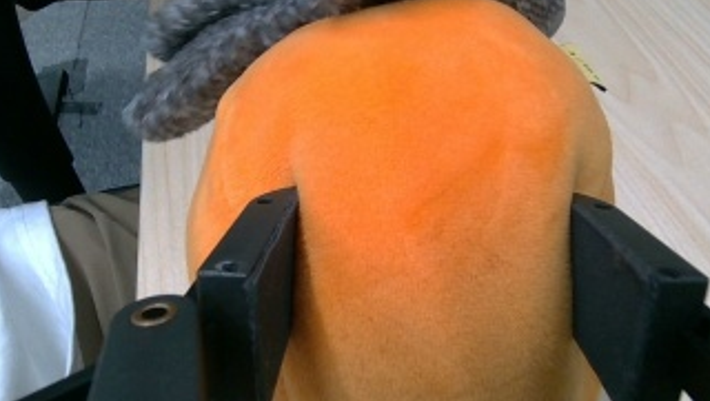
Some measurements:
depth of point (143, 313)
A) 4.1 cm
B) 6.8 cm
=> B)
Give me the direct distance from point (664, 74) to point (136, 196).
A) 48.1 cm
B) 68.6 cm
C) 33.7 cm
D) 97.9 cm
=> C)
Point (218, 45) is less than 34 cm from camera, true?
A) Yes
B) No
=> A)
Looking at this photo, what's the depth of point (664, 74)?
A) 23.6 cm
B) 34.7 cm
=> A)
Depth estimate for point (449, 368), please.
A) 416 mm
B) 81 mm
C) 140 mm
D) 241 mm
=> B)
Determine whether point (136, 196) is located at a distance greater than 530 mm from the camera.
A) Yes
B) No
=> B)
